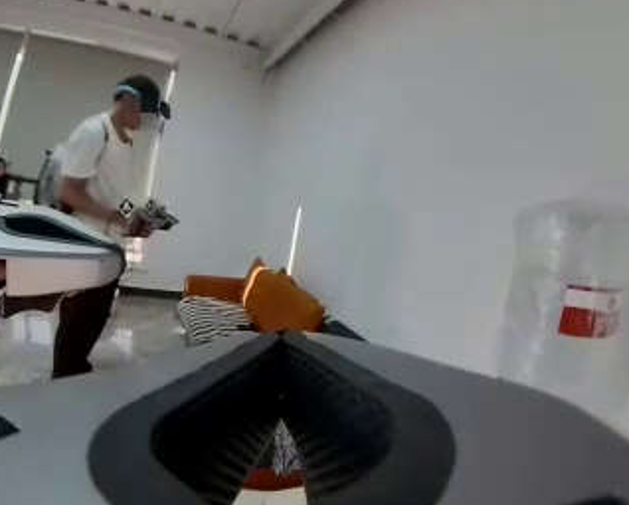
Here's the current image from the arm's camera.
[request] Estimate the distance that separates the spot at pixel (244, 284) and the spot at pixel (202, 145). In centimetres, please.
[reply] 141cm
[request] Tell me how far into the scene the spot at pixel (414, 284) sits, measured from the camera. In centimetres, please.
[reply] 119cm
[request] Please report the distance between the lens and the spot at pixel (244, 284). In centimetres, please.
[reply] 225cm
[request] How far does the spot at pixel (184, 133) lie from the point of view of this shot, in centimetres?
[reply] 250cm
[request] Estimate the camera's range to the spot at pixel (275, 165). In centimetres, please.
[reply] 246cm
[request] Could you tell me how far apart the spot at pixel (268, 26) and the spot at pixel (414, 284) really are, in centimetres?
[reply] 253cm
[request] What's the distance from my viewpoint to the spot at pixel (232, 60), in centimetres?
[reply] 254cm
